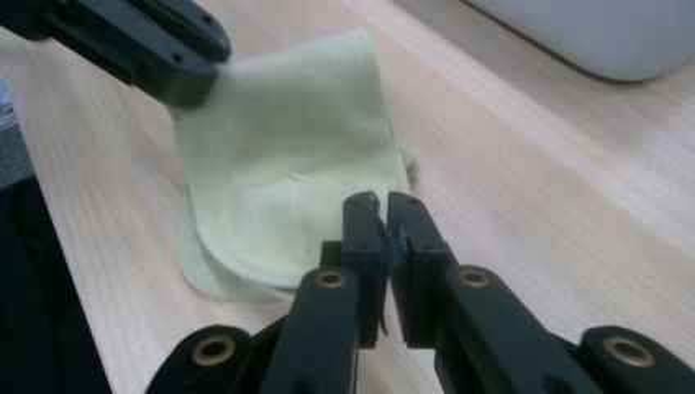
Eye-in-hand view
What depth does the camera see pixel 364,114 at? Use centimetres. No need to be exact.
12 centimetres

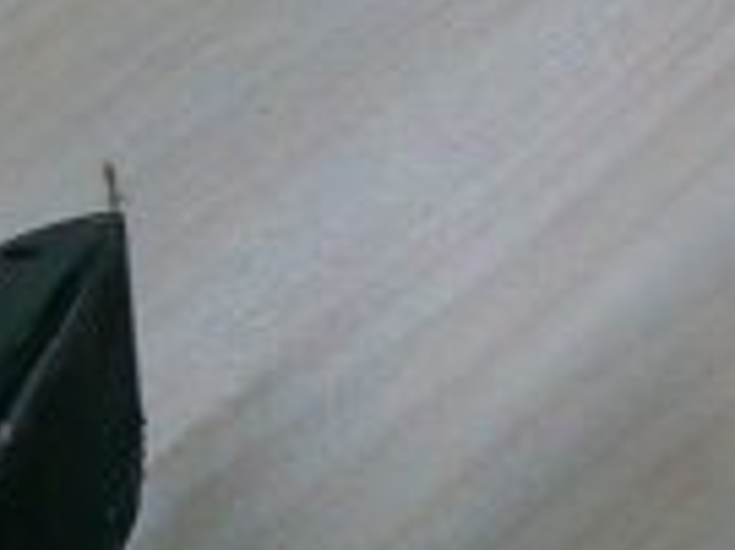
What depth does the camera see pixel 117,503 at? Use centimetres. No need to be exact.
9 centimetres

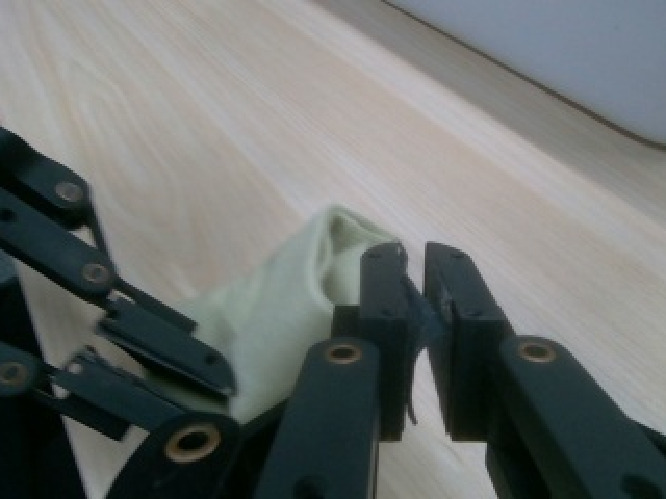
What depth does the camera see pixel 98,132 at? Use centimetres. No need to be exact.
25 centimetres

